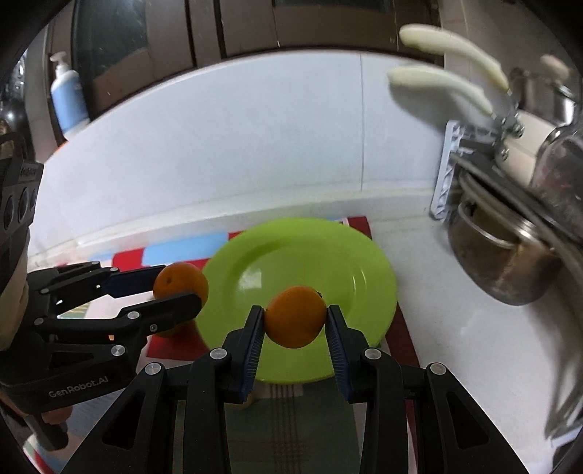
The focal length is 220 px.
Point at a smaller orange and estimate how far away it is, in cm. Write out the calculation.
Position in the image: (294, 319)
Edge pixels: (271, 300), (319, 332)
Apparent span = √((319 − 271)² + (332 − 300)²) = 58 px
True span ≈ 3.0 cm
Depth = focal length × true span ÷ apparent span = 220 × 3.0 ÷ 58 = 11.4 cm
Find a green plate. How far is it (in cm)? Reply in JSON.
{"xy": [327, 255], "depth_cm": 27.5}
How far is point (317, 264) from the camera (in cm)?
26.7
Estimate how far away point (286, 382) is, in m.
0.158
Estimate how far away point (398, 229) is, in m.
0.314
